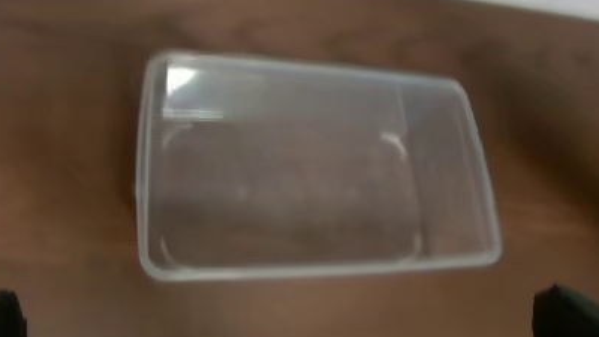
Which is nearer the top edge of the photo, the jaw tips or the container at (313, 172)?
the container at (313, 172)
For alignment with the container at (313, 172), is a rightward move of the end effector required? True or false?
true
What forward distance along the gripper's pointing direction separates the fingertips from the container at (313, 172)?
15.3 in
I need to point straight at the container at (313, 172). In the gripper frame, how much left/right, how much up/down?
right: 0.6 in, down: 7.5 in
